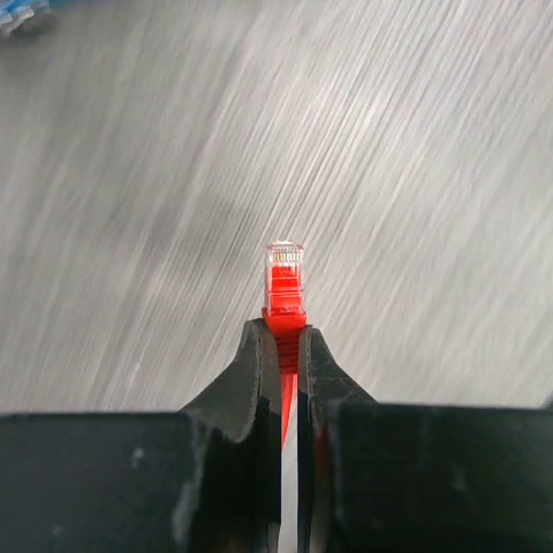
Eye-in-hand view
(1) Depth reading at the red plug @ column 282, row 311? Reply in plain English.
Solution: That's 134mm.
